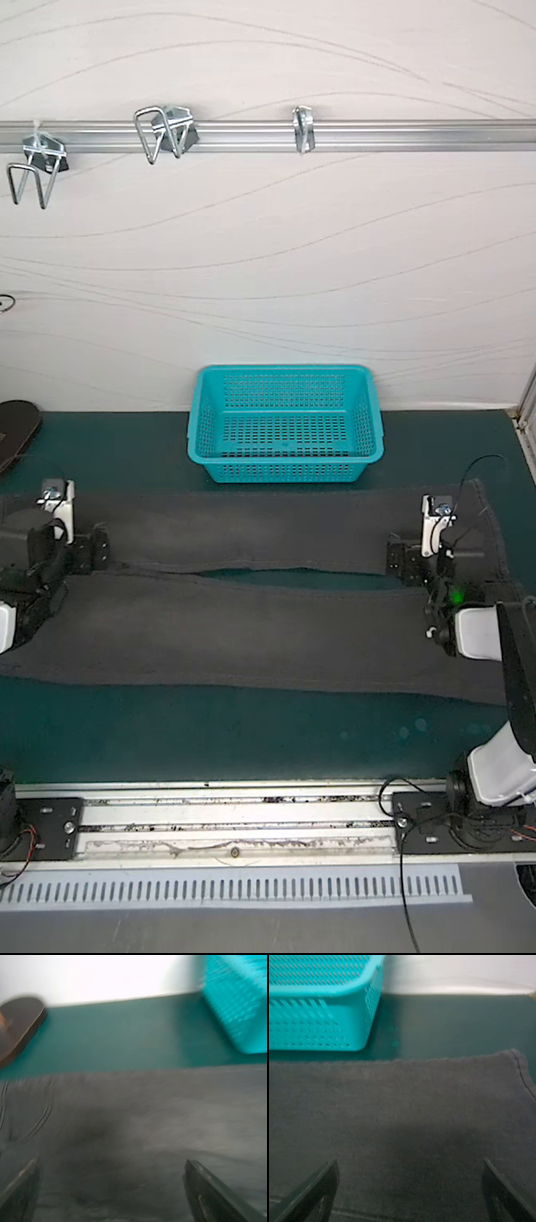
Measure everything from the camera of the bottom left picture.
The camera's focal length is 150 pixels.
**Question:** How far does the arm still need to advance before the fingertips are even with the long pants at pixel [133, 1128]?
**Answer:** 0.088 m

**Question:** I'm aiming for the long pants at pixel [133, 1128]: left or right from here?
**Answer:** right

